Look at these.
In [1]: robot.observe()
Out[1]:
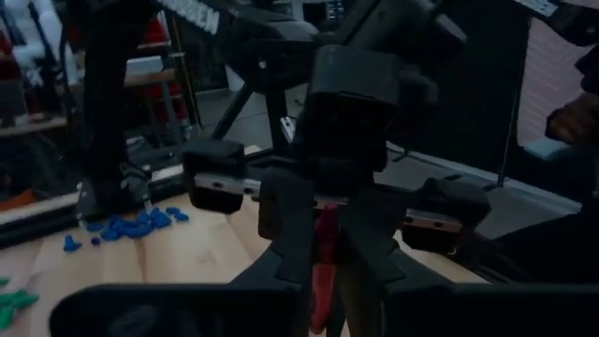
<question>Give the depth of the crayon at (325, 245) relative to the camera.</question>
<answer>Roughly 9.6 centimetres</answer>
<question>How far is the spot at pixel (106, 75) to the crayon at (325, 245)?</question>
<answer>Roughly 45.8 centimetres</answer>
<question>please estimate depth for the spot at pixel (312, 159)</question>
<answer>Roughly 18.5 centimetres</answer>
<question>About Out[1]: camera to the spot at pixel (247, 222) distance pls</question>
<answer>Roughly 50.0 centimetres</answer>
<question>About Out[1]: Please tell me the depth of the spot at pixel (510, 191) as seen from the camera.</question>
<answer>Roughly 207.4 centimetres</answer>
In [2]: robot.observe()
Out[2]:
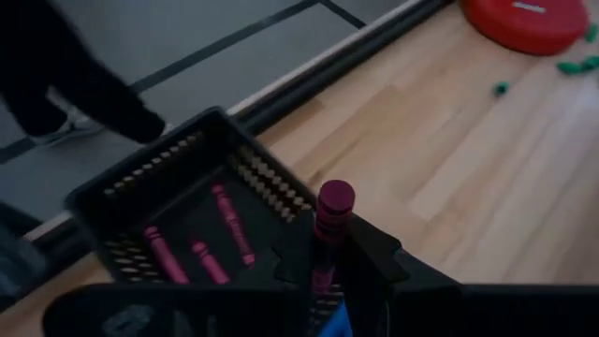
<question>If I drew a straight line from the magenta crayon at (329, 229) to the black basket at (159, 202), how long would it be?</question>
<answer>Roughly 17.8 centimetres</answer>
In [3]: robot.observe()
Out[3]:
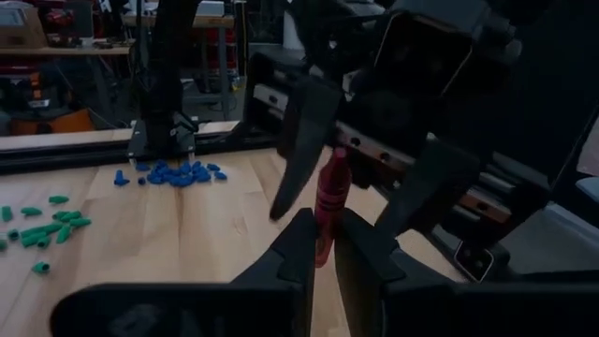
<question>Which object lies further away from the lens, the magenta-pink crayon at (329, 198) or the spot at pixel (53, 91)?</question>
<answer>The spot at pixel (53, 91)</answer>
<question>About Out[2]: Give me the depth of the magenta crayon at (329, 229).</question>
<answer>Roughly 8.6 centimetres</answer>
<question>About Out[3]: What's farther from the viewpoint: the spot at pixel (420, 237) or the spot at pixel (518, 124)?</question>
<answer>The spot at pixel (518, 124)</answer>
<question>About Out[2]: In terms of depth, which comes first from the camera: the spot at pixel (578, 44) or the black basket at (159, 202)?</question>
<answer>The black basket at (159, 202)</answer>
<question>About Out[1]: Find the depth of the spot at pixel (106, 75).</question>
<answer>Roughly 42.1 centimetres</answer>
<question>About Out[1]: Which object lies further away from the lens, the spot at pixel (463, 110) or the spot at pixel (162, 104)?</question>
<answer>The spot at pixel (162, 104)</answer>
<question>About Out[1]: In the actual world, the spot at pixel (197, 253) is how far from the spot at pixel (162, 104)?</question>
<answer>Roughly 298.3 centimetres</answer>
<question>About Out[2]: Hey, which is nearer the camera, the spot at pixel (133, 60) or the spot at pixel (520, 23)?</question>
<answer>The spot at pixel (520, 23)</answer>
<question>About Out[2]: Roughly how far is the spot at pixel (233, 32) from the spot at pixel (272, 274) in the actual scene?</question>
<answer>Roughly 175.8 centimetres</answer>
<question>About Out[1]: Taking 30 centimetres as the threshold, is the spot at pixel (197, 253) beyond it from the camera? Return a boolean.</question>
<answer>True</answer>
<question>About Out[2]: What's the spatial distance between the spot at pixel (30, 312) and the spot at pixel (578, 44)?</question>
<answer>Roughly 61.7 centimetres</answer>
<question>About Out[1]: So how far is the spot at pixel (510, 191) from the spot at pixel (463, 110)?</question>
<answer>Roughly 70.9 centimetres</answer>
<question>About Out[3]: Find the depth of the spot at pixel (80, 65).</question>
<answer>Roughly 248.2 centimetres</answer>
